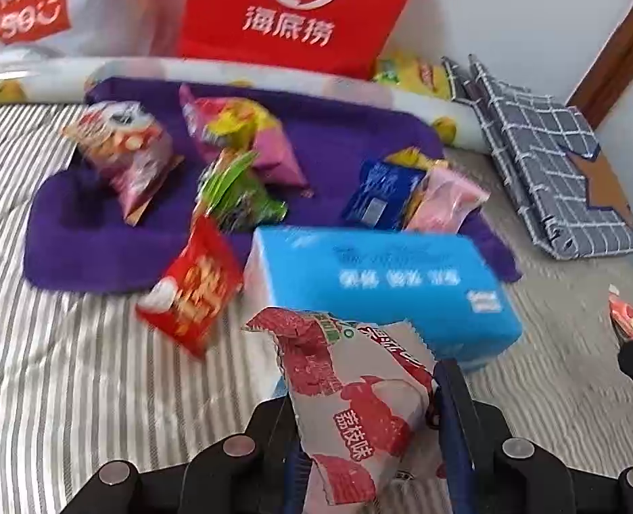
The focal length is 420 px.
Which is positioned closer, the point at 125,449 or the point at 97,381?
the point at 125,449

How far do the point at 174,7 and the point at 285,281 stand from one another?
1.404ft

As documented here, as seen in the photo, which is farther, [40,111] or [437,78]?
[437,78]

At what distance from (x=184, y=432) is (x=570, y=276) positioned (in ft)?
1.33

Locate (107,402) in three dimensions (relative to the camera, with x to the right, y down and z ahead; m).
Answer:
(-0.116, 0.077, 0.197)

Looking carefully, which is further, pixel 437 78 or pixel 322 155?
pixel 437 78

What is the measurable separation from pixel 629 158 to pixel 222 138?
27.24 inches

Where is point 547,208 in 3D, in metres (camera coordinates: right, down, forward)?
(0.249, -0.054, 0.400)

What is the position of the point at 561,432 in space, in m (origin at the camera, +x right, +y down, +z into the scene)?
(0.181, 0.135, 0.254)

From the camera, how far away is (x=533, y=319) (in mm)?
332

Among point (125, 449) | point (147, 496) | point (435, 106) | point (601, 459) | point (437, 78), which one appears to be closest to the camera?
point (147, 496)

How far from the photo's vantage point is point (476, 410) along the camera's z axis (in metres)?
0.08

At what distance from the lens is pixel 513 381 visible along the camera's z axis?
280mm

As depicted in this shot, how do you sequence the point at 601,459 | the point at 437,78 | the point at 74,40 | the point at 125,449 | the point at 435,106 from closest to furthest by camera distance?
the point at 125,449
the point at 601,459
the point at 74,40
the point at 435,106
the point at 437,78

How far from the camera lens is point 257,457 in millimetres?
73

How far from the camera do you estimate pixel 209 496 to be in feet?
0.20

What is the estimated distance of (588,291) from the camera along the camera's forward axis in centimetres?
38.9

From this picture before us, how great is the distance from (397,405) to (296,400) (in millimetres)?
25

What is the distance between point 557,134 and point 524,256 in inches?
11.11

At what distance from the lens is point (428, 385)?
0.10 meters

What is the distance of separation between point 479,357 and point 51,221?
0.28 meters

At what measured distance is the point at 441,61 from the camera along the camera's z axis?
22.66 inches

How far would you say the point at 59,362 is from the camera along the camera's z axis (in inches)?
7.94
